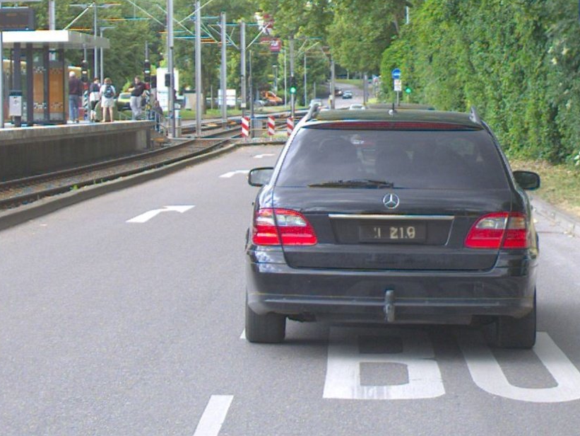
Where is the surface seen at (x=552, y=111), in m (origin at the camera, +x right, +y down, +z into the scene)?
(5.26, -2.12, 48.60)

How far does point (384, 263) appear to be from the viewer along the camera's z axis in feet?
44.1

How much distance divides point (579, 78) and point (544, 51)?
796cm

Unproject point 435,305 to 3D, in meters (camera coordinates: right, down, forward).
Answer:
(0.81, 0.48, 13.52)

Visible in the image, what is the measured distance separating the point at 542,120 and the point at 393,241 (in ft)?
124

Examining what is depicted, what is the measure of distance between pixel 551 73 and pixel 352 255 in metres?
35.4

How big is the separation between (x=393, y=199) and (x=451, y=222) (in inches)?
13.8

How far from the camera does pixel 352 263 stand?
1362 cm

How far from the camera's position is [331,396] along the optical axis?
12.7 m

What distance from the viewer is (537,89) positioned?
5103cm

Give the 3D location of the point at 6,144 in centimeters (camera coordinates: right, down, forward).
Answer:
(-612, -157, 5211)

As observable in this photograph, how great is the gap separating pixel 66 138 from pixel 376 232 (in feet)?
159

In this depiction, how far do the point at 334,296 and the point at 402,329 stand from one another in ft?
1.42

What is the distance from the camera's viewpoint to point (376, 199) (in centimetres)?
1368

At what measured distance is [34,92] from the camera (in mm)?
67380

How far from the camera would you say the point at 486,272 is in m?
13.6

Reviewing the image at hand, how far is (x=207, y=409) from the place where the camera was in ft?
40.0

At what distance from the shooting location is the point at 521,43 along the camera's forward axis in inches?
2067
